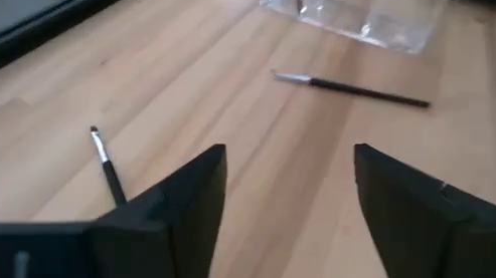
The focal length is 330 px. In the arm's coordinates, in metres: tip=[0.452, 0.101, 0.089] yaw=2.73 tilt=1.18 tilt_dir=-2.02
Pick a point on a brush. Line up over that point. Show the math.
Brush: pixel (350, 88)
Spot straight below the gripper: (264, 273)
Offset right in the picture ≈ 0.075 m
Offset up in the picture ≈ 0.151 m
Picture right, in the arm's axes = (cos(yaw), sin(yaw)) = (cos(2.73), sin(2.73)) = (-0.916, 0.400)
Picture up, in the arm's axes = (-sin(yaw), cos(yaw)) = (-0.400, -0.916)
Move = offset right × picture right + offset up × picture up = 0.075 × (-0.916, 0.400) + 0.151 × (-0.400, -0.916) = (-0.129, -0.108) m
Target = tip + move = (0.452, 0.101) + (-0.129, -0.108) = (0.323, -0.007) m
Length of the move = √((-0.129)² + (-0.108)²) = 0.168 m
Already lined up (within 0.02 m)? 0.168 ≥ 0.02, so no
